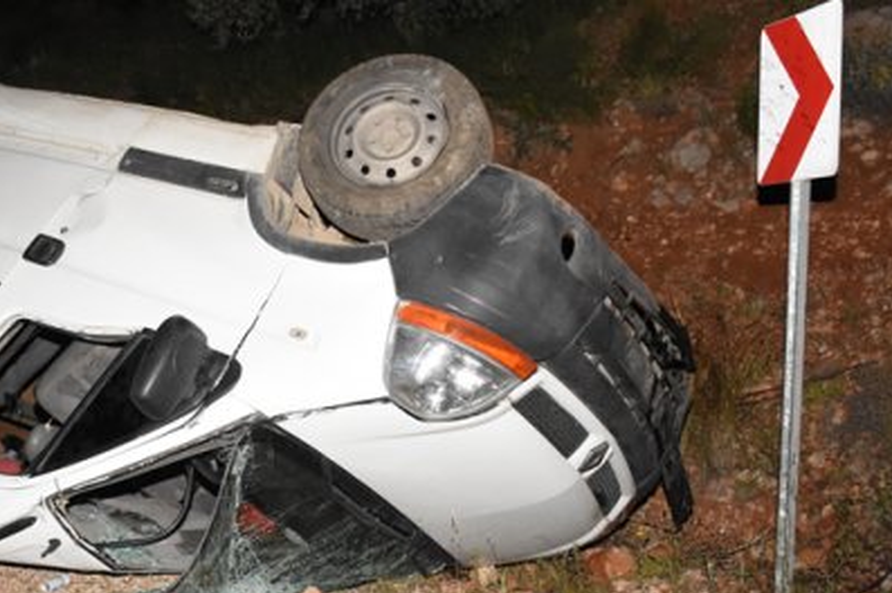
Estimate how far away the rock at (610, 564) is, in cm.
581.6
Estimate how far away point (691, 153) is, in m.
7.64
